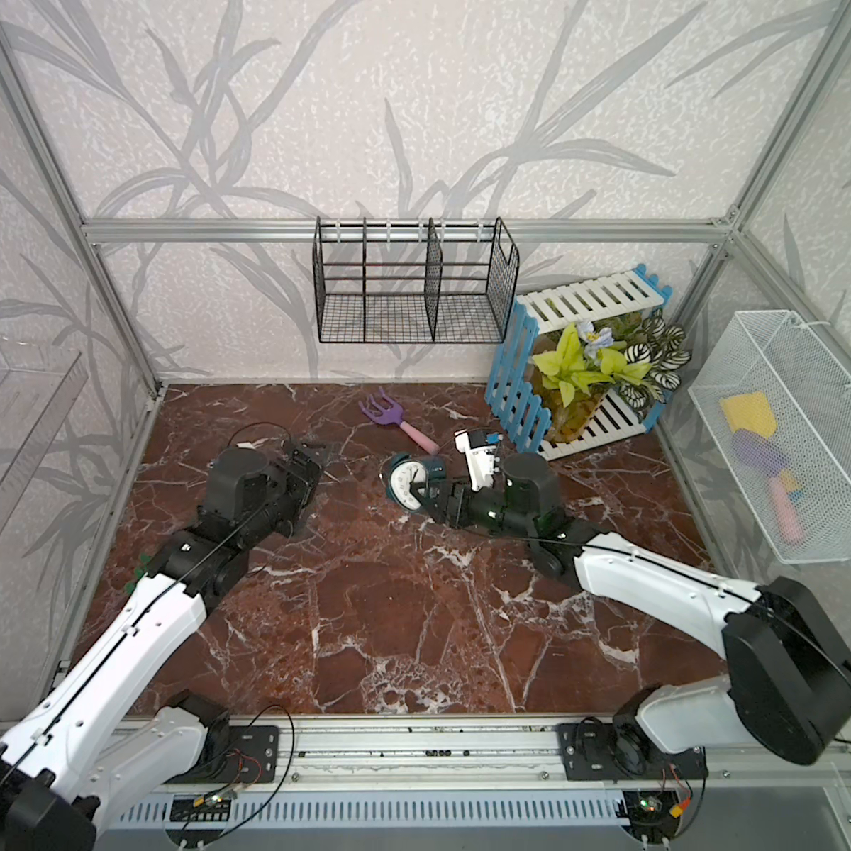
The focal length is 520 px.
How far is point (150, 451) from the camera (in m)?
1.114
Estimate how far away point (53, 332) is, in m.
0.913
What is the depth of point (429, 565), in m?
0.942
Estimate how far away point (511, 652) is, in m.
0.846
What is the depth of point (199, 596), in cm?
51.2
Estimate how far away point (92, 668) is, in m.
0.447
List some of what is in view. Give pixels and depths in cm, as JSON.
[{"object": "blue white slatted crate", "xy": [514, 389], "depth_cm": 103.8}, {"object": "green potted plant", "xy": [633, 359], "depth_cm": 89.9}]
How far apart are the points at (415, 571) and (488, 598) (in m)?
0.133
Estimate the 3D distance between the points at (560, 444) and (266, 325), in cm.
68.5
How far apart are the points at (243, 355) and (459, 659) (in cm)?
79.6
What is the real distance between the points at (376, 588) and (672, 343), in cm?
67.6
